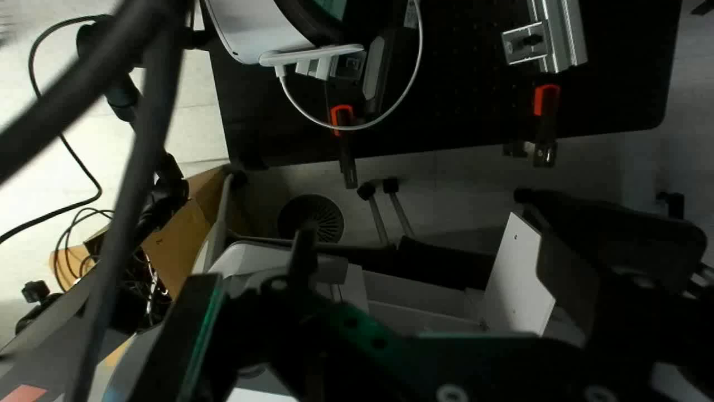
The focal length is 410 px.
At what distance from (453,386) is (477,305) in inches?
34.06

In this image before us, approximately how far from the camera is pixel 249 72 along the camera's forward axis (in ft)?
1.73

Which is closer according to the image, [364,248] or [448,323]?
[448,323]

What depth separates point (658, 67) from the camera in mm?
541

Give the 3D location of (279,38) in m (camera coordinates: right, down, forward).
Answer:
(-0.081, -0.173, 0.434)

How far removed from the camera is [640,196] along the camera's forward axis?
148.4 cm

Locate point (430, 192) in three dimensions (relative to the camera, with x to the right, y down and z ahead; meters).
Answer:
(0.260, -0.031, 1.431)

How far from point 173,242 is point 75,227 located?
30.9 centimetres

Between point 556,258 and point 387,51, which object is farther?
point 387,51

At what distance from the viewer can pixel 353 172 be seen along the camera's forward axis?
0.54 metres

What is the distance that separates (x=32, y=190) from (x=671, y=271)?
2.05 meters

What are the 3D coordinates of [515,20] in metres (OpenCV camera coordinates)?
(0.194, -0.222, 0.501)

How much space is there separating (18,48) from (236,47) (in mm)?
1166

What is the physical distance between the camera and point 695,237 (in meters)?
1.22

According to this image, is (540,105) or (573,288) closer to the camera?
(573,288)

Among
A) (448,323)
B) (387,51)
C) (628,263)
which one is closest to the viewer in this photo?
(387,51)

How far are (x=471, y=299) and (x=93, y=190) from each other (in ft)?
4.07

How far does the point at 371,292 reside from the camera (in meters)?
0.84

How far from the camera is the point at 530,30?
494mm

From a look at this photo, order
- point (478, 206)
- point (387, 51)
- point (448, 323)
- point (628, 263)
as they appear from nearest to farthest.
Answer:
1. point (387, 51)
2. point (448, 323)
3. point (628, 263)
4. point (478, 206)

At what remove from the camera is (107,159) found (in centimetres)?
131.7

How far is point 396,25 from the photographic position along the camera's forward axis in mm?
480

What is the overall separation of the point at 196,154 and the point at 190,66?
274 mm
